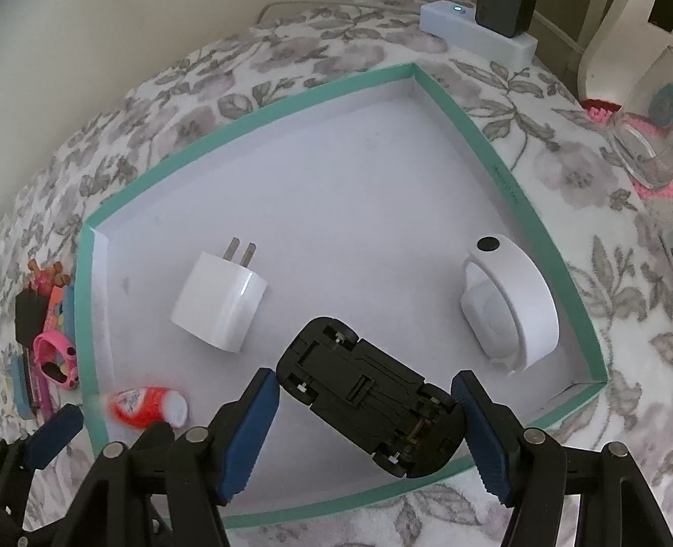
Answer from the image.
Tell me the distance from the viewpoint to the spot at (191, 190). 20.9 centimeters.
Depth reading at the spot at (533, 265)? 10.2 centimeters.
How distant is the spot at (266, 159) from the spot at (241, 73)? 14.5 centimeters.
the spot at (241, 73) vs the spot at (268, 195), which is further away The spot at (241, 73).
If I drew a straight line from the spot at (537, 151) to the spot at (600, 465), how long would it be? 19.5 centimeters.
Camera distance of the spot at (600, 465)? 4.9 centimeters.
What's the depth of the spot at (537, 151) in this frame? 17.0 centimeters.
The spot at (266, 159) is how far from the camera? 20.3 centimeters.
